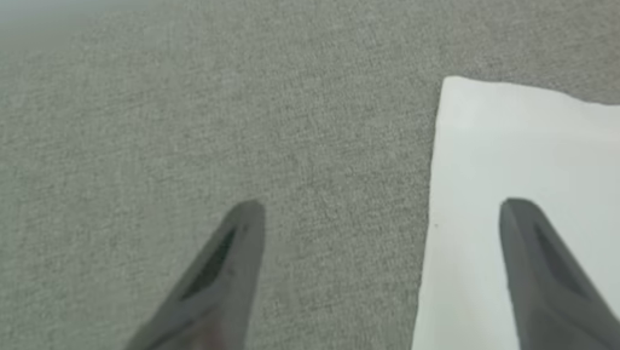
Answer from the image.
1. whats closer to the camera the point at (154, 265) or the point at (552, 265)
The point at (552, 265).
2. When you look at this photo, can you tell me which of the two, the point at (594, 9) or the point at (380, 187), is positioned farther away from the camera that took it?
The point at (594, 9).
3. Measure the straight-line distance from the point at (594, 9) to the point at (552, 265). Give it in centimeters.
17.1 centimeters.
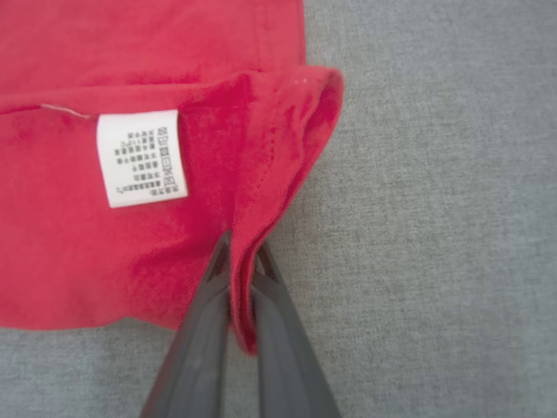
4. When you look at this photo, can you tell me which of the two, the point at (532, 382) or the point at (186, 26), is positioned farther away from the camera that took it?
The point at (186, 26).
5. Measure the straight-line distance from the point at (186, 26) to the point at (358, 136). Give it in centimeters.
8.3 centimeters.
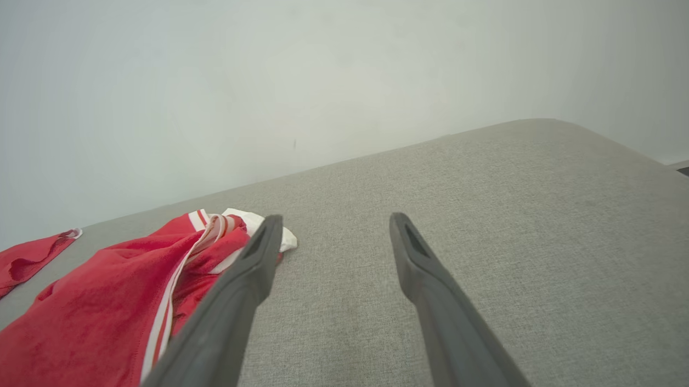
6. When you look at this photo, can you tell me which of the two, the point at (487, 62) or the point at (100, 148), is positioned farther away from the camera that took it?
The point at (100, 148).
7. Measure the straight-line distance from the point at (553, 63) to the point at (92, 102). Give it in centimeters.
96.2 centimeters.
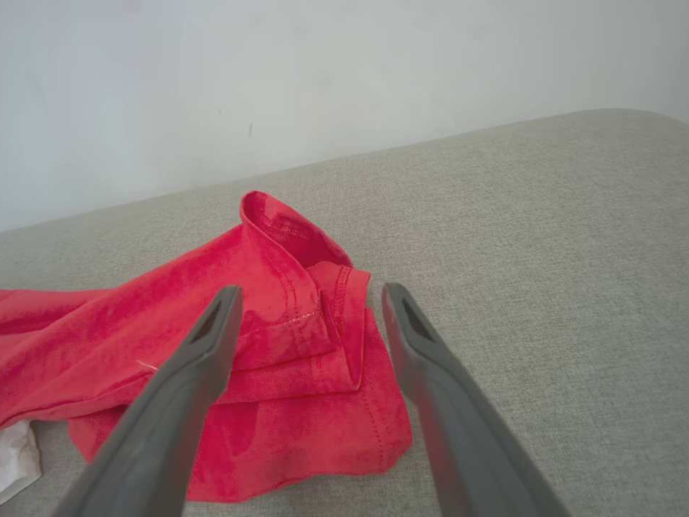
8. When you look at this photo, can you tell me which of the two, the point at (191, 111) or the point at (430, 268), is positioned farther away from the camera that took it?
The point at (191, 111).
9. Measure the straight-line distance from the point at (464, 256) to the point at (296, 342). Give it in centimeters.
13.2 centimeters.
